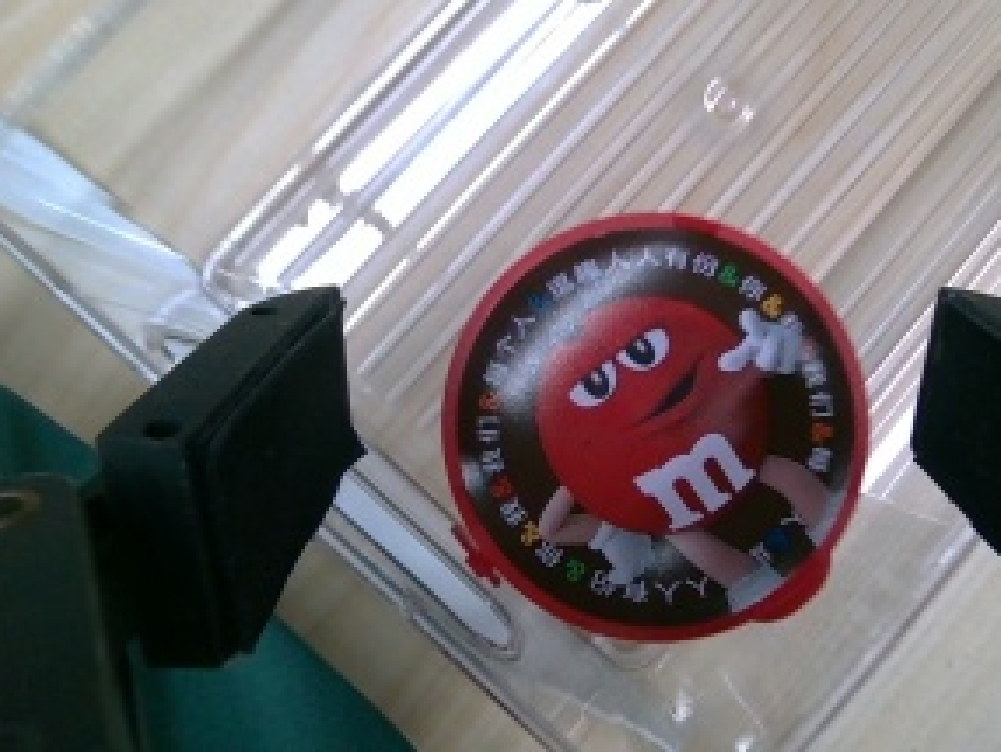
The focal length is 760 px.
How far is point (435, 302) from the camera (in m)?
0.198
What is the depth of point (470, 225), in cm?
20.1
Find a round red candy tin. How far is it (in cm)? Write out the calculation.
Position in the image: (656, 431)
Opposite edges: (442, 426), (866, 426)
Span in the image = 866 - 442 = 424 px
Real span: about 6.2 cm
Distance from the camera = focal length * real span / span in the image = 760 * 6.2 / 424 = 11.1 cm
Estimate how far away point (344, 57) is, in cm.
20.7
